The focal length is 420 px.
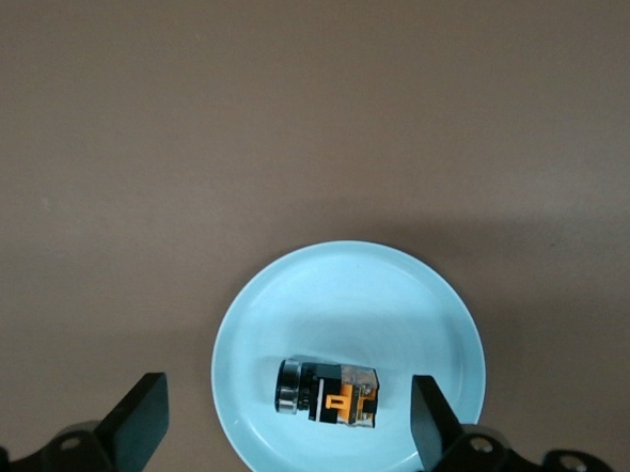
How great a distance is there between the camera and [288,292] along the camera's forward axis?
11.55 inches

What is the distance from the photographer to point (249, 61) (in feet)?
0.970

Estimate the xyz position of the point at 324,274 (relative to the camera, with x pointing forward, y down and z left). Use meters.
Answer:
(0.291, 0.028, -0.006)

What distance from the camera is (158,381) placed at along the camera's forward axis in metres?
0.143

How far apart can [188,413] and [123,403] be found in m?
0.197

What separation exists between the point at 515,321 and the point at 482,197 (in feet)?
0.303

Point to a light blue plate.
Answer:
(290,312)

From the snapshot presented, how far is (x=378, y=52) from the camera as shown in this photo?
0.292 meters

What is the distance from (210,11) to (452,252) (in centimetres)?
24.4

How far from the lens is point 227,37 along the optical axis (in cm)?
29.6

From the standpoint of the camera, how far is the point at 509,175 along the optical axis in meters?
0.291

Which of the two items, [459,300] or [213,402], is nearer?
[459,300]

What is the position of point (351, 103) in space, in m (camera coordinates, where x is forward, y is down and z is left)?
(0.294, -0.094, -0.026)

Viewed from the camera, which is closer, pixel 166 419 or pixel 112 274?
pixel 166 419

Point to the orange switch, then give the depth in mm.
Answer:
(327, 392), 265 mm

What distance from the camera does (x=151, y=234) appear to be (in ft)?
0.985

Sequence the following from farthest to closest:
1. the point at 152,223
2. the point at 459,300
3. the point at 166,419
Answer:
the point at 152,223 > the point at 459,300 > the point at 166,419

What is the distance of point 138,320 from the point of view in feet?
0.991

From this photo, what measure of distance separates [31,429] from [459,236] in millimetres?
347
